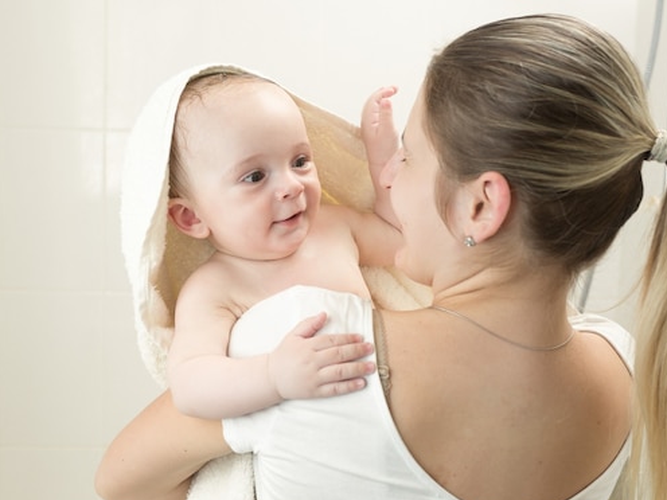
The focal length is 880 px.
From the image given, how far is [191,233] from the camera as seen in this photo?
3.69ft

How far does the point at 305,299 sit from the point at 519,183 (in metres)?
0.22

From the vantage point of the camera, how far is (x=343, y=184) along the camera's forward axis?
1270mm

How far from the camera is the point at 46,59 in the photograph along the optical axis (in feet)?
6.32

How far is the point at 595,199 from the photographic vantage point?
2.65 ft

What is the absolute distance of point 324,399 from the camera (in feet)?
2.59

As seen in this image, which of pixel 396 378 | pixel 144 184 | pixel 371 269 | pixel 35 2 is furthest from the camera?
pixel 35 2

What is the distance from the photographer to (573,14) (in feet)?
6.61

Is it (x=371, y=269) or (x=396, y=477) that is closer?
(x=396, y=477)

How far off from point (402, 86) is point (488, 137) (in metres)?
1.25

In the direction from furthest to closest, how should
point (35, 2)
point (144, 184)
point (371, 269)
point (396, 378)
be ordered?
point (35, 2) > point (371, 269) > point (144, 184) > point (396, 378)

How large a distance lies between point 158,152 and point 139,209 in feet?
0.24

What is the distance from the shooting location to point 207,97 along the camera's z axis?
3.56ft

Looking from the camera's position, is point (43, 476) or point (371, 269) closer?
point (371, 269)

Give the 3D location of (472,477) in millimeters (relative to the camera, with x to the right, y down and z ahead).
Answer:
(129, 211, 813)

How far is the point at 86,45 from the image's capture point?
1.93 meters

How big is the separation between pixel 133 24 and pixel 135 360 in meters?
0.76

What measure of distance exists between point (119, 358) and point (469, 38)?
1415mm

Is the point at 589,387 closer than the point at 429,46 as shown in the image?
Yes

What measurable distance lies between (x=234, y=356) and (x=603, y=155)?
40 centimetres

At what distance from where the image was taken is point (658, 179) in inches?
73.7

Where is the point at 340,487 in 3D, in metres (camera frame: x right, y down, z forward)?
(0.01, 0.22, 0.80)

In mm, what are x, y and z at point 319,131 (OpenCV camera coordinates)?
(-20, -167, 1235)
